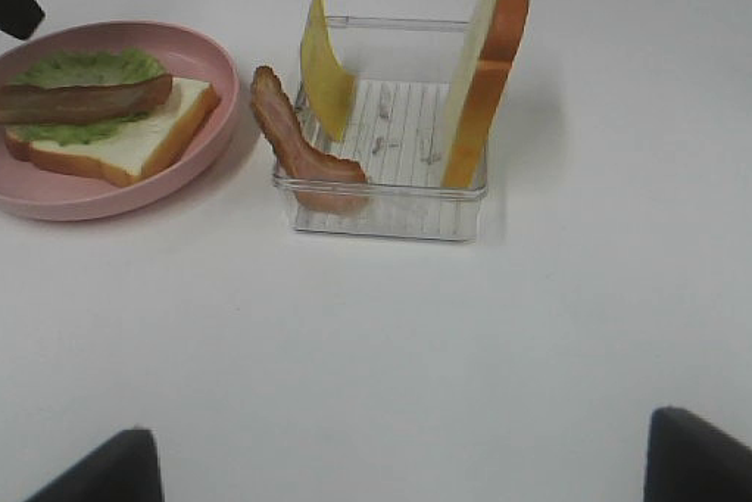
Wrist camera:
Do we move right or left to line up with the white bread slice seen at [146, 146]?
Left
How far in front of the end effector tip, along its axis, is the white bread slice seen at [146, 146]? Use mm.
407 millimeters
